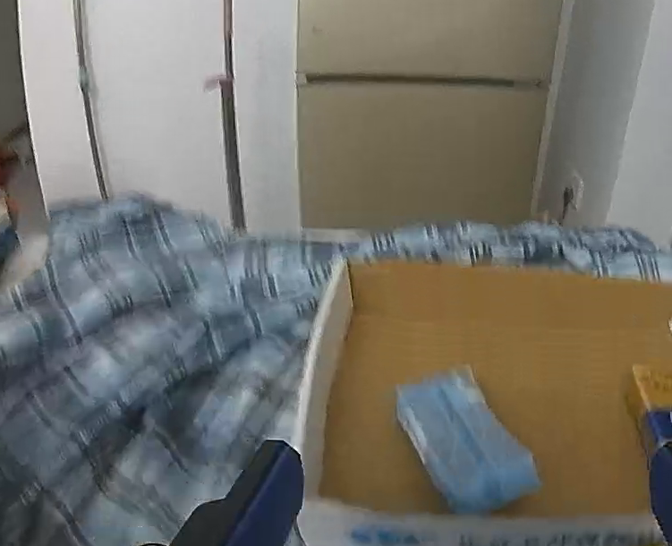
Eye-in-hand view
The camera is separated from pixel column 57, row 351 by 299 millimeters.
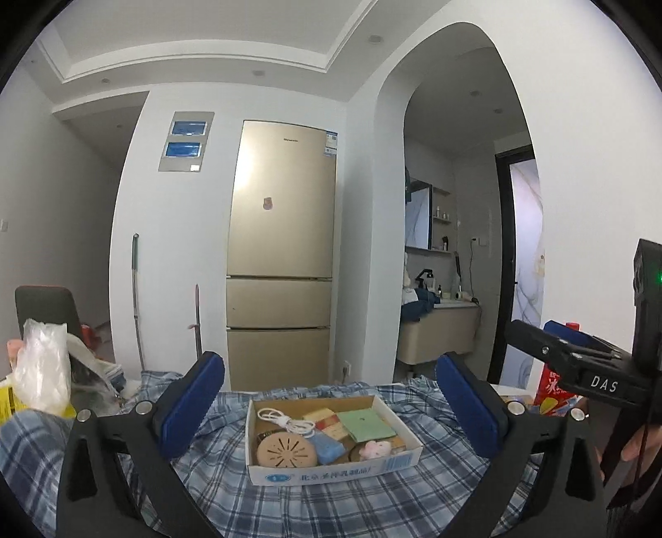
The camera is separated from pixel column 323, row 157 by 1242 millimeters.
